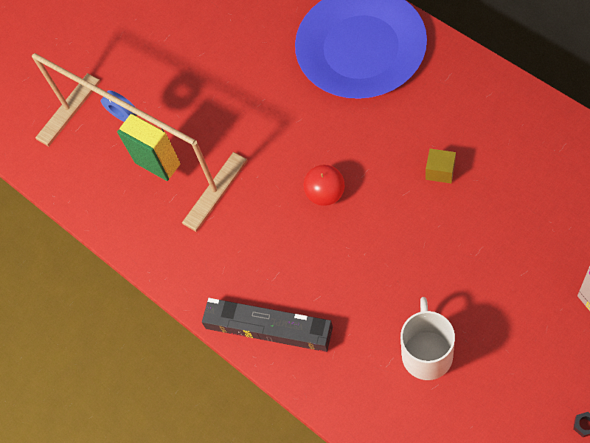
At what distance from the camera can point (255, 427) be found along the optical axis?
2402 millimetres

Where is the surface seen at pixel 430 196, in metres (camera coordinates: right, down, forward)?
(0.232, -0.044, 1.708)

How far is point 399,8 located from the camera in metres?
1.855

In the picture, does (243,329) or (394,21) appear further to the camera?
(394,21)

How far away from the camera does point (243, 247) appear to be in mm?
1709

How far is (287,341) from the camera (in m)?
1.611

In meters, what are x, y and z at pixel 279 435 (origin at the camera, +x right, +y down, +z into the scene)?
(-0.038, 0.513, 2.388)

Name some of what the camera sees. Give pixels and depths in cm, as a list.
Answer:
- box (268, 324): 160.8 cm
- block (440, 165): 168.3 cm

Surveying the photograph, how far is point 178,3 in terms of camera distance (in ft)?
6.360

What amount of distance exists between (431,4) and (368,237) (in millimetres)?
698

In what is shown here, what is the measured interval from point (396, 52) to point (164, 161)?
483mm

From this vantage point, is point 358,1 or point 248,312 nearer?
point 248,312

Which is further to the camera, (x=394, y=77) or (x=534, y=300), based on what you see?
(x=394, y=77)

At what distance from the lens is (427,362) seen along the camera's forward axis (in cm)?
148.9

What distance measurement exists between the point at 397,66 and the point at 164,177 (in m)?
0.471

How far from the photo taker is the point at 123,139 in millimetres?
1666

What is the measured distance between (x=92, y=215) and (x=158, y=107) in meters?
0.239

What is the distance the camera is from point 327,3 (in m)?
1.875
